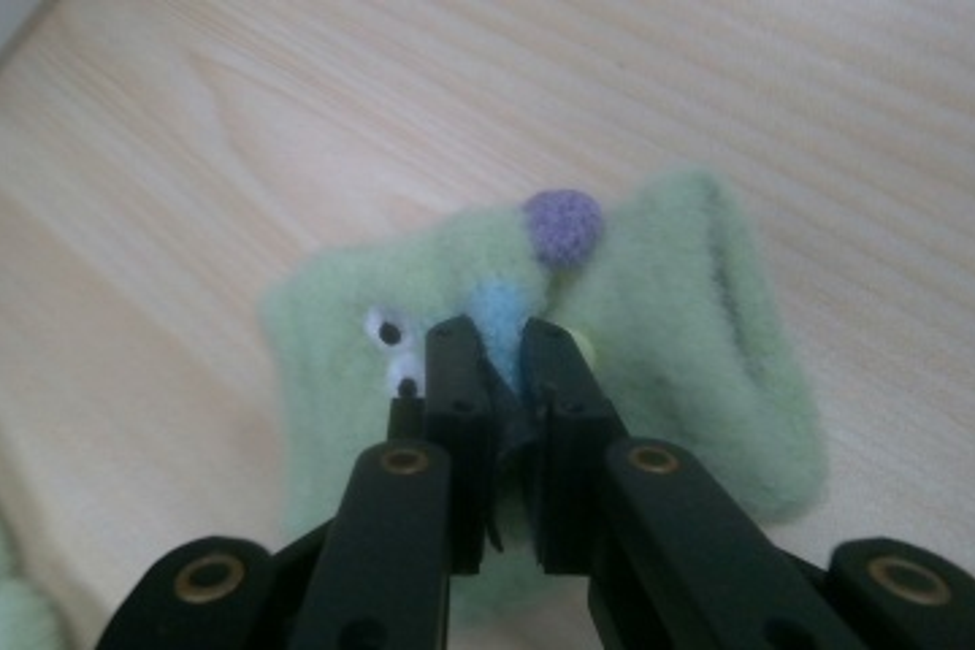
- The purple ear at x=564, y=212: how wide?
- 0.6 in
